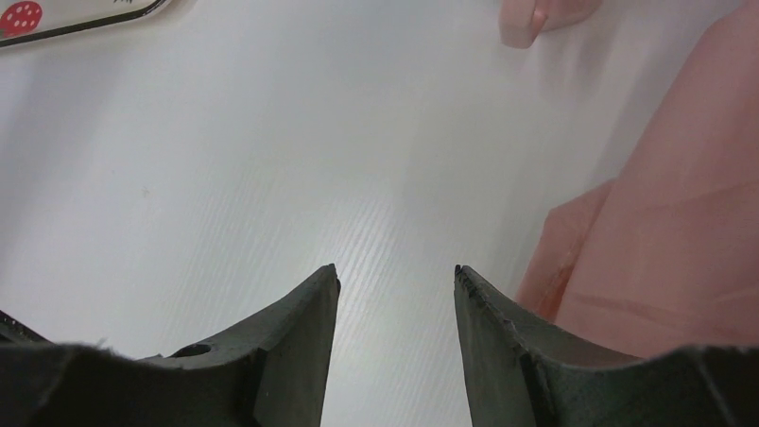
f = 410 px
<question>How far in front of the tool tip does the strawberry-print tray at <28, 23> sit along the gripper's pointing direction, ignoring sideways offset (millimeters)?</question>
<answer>Roughly 296 mm.</answer>
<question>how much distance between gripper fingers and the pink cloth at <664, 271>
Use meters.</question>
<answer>Roughly 0.124 m.</answer>
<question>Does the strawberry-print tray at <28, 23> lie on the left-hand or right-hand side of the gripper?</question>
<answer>Left.</answer>
